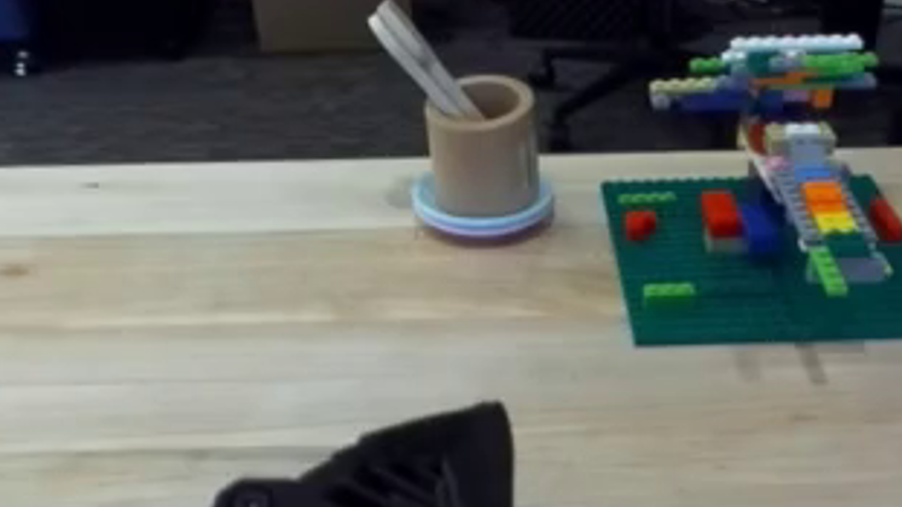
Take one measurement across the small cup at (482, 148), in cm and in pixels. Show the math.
Actual size: about 7.7 cm
Opposite edges: (476, 76), (489, 215)
Size in pixels = sqrt((489 - 476)^2 + (215 - 76)^2) = 140 px
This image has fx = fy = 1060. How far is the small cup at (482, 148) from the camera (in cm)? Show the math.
Depth = focal length * actual size / size in pixels = 1060 * 7.7 / 140 = 58.3 cm
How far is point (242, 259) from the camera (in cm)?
56.6
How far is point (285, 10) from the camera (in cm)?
313.9
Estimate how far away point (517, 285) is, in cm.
54.3
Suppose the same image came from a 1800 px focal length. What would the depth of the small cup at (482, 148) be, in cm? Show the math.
Depth = focal length * actual size / size in pixels = 1800 * 7.7 / 140 = 99.0 cm
